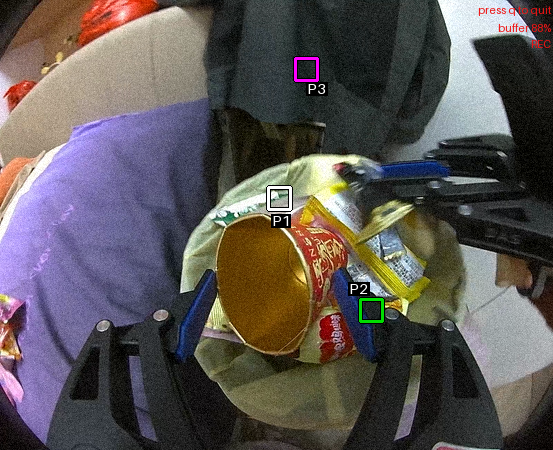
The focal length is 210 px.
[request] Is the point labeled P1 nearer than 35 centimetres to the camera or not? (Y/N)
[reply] Y
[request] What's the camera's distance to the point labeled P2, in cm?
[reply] 7.6
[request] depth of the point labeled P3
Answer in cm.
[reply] 36.3
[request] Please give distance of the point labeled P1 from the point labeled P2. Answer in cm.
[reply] 14.1
